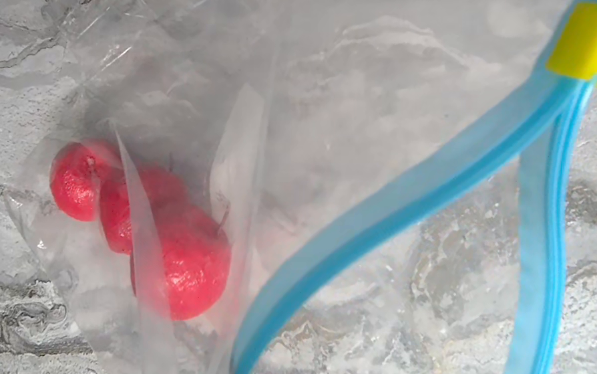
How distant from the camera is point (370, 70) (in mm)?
308

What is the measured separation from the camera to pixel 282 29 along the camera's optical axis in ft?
1.052

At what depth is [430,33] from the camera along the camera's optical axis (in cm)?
30.0

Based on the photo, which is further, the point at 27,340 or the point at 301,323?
the point at 27,340

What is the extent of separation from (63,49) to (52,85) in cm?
3.1

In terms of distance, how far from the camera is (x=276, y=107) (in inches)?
12.69

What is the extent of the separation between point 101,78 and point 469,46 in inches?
11.02

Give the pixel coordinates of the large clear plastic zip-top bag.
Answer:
(300, 57)

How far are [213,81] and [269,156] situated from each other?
0.070m

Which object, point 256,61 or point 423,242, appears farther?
point 256,61

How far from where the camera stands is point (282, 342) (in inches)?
12.76

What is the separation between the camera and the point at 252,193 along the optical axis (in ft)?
1.074

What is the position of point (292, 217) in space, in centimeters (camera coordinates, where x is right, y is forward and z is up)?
(-0.7, 32.1, -1.9)

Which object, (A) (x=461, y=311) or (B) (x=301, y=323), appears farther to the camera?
(B) (x=301, y=323)

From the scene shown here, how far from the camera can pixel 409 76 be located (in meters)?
0.303

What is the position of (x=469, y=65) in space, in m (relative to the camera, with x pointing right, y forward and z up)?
(0.105, 0.295, 0.072)

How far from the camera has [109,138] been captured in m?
0.354

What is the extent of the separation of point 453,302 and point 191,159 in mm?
201
